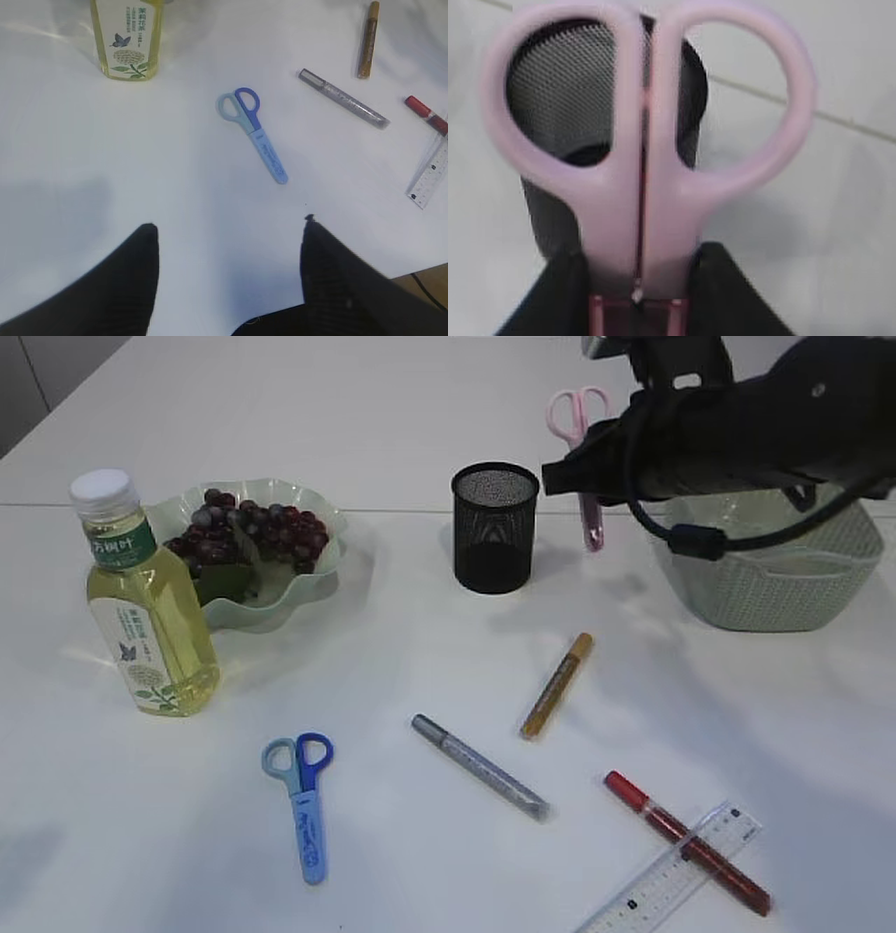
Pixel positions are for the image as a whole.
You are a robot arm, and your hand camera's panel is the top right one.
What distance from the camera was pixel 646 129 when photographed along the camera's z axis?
107 millimetres

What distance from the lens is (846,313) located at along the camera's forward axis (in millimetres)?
313

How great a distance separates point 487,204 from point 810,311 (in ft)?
0.560

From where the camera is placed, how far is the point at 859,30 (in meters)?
0.418

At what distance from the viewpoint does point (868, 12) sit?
428 mm

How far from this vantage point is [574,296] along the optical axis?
0.097 metres

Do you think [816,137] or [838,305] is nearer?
[838,305]

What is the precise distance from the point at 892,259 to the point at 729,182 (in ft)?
0.799

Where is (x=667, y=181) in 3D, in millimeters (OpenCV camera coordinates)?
(-1, 2, 109)

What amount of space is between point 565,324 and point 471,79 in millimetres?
324

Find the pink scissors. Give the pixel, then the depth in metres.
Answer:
(646, 166), 0.110 metres

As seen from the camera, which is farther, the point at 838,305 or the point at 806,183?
the point at 806,183

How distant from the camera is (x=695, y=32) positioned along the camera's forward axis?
41.2cm

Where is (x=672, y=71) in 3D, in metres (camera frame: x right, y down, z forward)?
(0.000, -0.016, 0.104)

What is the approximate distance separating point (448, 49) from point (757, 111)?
19.6 centimetres

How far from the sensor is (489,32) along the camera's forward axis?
40.9 centimetres

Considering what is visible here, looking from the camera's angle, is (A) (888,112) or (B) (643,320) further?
(A) (888,112)

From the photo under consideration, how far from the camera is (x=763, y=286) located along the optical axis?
1.049ft
